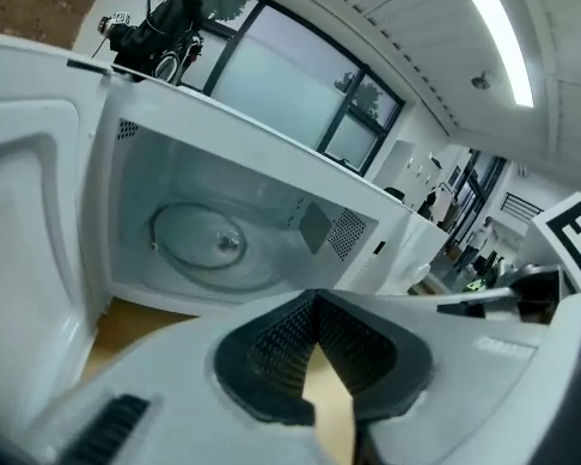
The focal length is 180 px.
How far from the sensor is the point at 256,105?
186.2 cm

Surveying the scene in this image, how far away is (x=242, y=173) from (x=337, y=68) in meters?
2.606

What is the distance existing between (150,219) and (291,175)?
0.837ft

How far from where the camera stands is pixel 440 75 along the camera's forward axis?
53.96 inches

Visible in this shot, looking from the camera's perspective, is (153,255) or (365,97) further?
(365,97)

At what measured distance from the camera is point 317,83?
1850 mm

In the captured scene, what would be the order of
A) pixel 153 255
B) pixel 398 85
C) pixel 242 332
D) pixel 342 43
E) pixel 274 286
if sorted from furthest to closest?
1. pixel 398 85
2. pixel 342 43
3. pixel 274 286
4. pixel 153 255
5. pixel 242 332

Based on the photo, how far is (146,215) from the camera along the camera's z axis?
0.824 ft

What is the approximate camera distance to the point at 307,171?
136mm

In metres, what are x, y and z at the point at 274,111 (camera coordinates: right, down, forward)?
(-0.232, -1.503, 1.956)

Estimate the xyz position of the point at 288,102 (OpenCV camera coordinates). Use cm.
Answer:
(-5.3, -163.9, 192.3)

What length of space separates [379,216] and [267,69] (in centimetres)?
243.0

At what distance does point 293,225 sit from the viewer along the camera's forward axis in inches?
16.70

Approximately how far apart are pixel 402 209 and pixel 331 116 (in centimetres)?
254.2

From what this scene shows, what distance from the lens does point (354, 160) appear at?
8.348ft

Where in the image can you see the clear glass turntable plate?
(205, 236)

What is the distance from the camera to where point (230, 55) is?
54.82 inches

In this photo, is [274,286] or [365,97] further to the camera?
[365,97]
